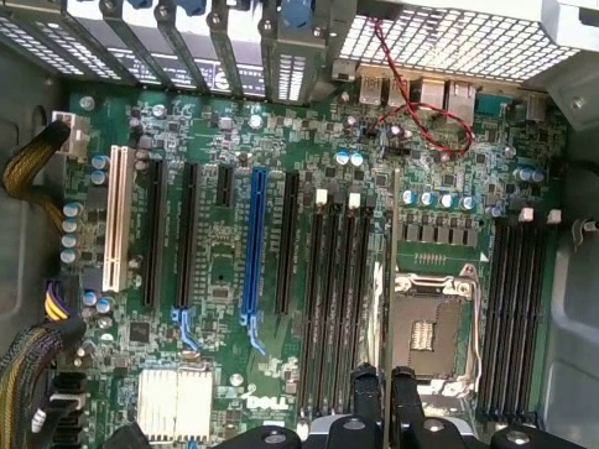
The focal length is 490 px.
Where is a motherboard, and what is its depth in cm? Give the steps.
Position in the image: (239, 231)
Edges: (58, 281), (547, 288)
Apparent span = √((547 − 58)² + (288 − 281)²) = 489 px
Real span ≈ 30.8 cm
Distance = focal length × real span / apparent span = 490 × 30.8 / 489 = 30.9 cm
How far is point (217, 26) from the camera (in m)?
0.193
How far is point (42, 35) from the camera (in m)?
0.211
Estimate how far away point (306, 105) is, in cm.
30.5
